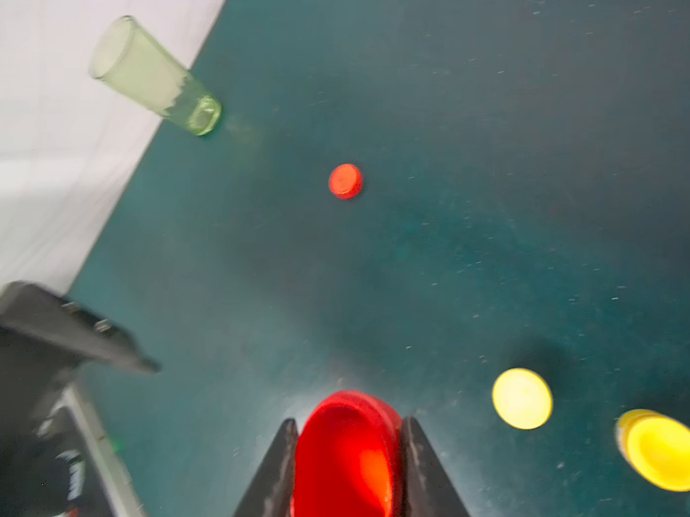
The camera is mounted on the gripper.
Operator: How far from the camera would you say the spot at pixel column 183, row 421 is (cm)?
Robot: The spot at pixel column 183, row 421 sits about 38.9 centimeters away.
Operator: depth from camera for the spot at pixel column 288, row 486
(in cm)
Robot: I'd estimate 8.0 centimeters.
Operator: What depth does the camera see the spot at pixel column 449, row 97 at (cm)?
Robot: Around 34.1 centimeters.
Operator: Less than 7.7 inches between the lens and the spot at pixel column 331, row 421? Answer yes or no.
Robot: Yes.
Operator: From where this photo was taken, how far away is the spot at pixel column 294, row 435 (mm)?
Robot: 93 millimeters or so.
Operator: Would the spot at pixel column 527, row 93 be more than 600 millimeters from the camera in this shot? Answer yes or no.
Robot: No.
